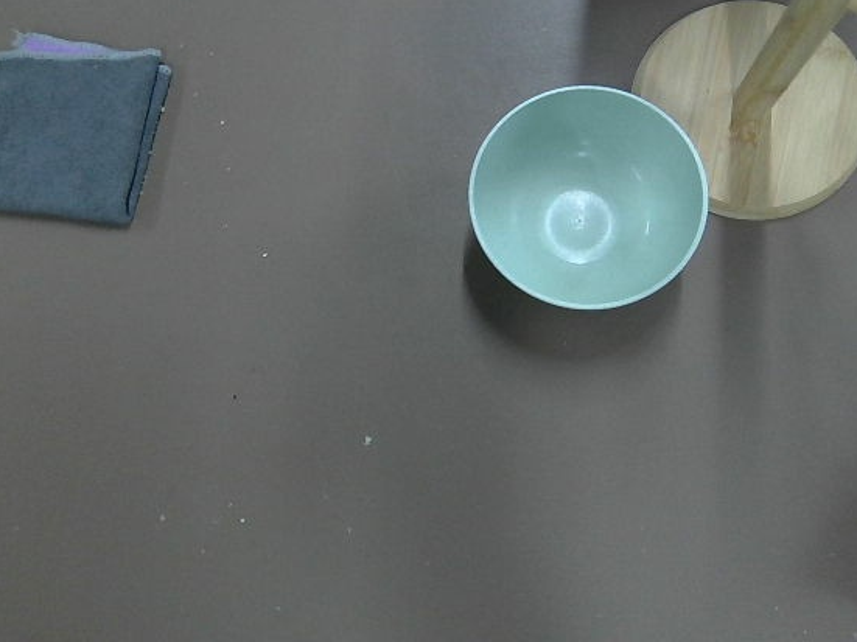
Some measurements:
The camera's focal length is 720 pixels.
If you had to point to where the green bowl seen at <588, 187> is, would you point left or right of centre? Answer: right
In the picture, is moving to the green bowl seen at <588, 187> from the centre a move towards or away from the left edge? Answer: away from
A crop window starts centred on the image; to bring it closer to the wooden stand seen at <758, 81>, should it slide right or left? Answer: right
